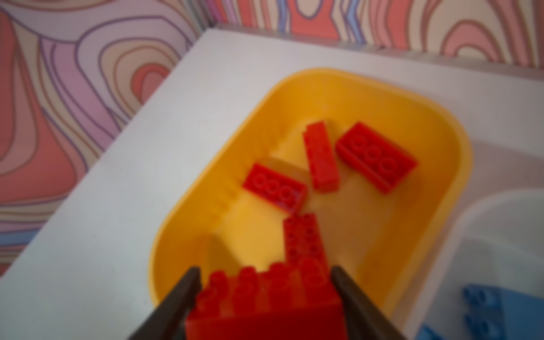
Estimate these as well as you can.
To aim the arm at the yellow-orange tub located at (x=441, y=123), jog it 130 mm right and 53 mm up.
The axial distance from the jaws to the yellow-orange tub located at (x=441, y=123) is 72 mm.
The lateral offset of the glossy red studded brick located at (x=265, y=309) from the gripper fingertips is 2 mm right.
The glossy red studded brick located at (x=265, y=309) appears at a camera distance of 67 mm.
